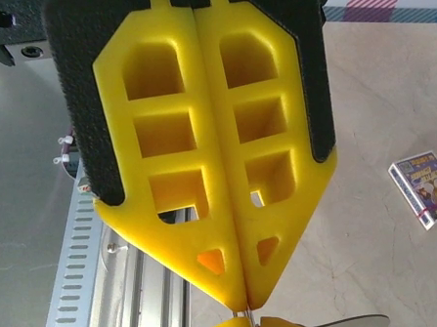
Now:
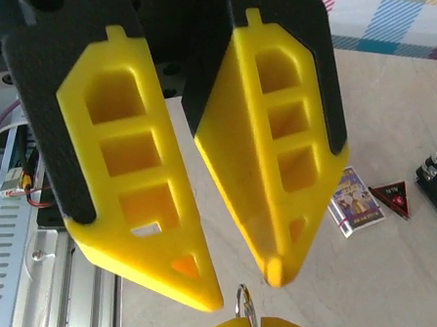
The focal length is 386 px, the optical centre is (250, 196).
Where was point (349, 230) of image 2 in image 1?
[430, 222]
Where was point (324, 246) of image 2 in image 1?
[401, 239]
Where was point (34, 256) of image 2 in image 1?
[109, 248]
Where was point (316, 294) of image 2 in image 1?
[393, 291]
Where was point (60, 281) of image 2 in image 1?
[132, 273]
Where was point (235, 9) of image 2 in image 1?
moved
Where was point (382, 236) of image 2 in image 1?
out of view
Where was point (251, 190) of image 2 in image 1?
moved
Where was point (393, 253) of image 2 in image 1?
out of view
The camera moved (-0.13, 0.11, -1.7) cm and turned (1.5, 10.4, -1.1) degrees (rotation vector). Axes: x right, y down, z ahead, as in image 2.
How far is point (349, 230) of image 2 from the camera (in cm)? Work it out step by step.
In image 1: (430, 222)
Lens distortion: small
Corrected for the turn = (430, 222) rotated by (-1.5, -10.4, 1.1) degrees = (350, 233)
Shift in y = 233 - 230 = 3 px, too small to triangulate
Depth ≈ 47.5 cm
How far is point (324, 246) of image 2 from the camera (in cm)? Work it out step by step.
In image 1: (401, 239)
Lens distortion: small
Corrected for the turn = (401, 239) rotated by (-1.5, -10.4, 1.1) degrees = (324, 249)
Shift in y = 249 - 246 = 3 px, too small to triangulate
Depth ≈ 47.3 cm
